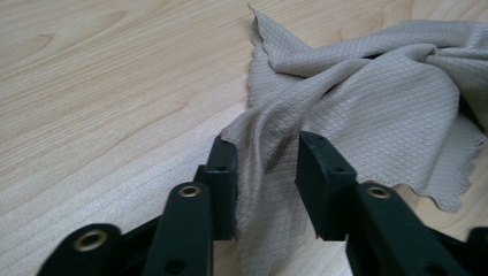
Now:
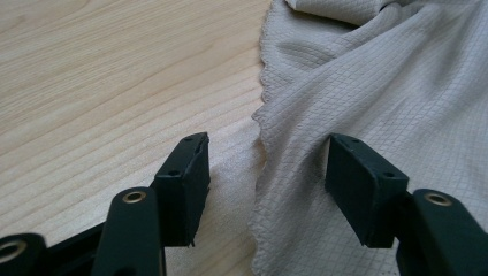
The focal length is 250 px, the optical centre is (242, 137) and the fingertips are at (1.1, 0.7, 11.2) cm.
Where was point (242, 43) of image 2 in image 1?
[218, 101]
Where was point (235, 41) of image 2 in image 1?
[211, 98]
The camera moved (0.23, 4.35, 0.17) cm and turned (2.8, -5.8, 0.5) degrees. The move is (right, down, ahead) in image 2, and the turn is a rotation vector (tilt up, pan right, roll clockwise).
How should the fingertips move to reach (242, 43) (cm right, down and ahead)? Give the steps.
In image 1: (218, 101)
Lens distortion: small
With the camera's turn undone = (218, 101) rotated by (-2.8, 5.8, -0.5) degrees = (243, 114)
Disparity in y = 114 - 43 = 71 px
Pixels from centre = 114 - 137 = -23 px
Depth = (focal length * move down - pixels from centre * move ahead) / disparity = (250 * 4.35 - (-23) * 0.17) / 71 = (1087.5 - (-3.91)) / 71 = 1091.41 / 71 = 15.4 cm
Right of the camera = (x - centre x) * depth / focal length = (242 - 242) * 15.4 / 250 = 0.0 cm
Down from the camera = (y - centre y) * depth / focal length = (43 - 137) * 15.4 / 250 = -5.8 cm
From the fingertips = (right, down, depth) - fingertips = (0.0, -5.8, 15.4) - (1.1, 0.7, 11.2) = (-1.1, -6.5, 4.2) cm
Would the fingertips close on that exact spot? no
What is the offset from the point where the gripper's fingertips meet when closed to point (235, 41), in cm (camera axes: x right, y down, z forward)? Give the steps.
In image 1: (211, 98)
Lens distortion: small
With the camera's turn undone = (211, 98) rotated by (-2.8, 5.8, -0.5) degrees = (236, 111)
Disparity in y = 111 - 41 = 70 px
Pixels from centre = 111 - 137 = -26 px
Depth = (focal length * move down - pixels from centre * move ahead) / disparity = (250 * 4.35 - (-26) * 0.17) / 70 = (1087.5 - (-4.42)) / 70 = 1091.92 / 70 = 15.6 cm
Right of the camera = (x - centre x) * depth / focal length = (235 - 242) * 15.6 / 250 = -0.4 cm
Down from the camera = (y - centre y) * depth / focal length = (41 - 137) * 15.6 / 250 = -6.0 cm
From the fingertips = (right, down, depth) - fingertips = (-0.4, -6.0, 15.6) - (1.1, 0.7, 11.2) = (-1.5, -6.7, 4.4) cm
Would the fingertips close on that exact spot? no
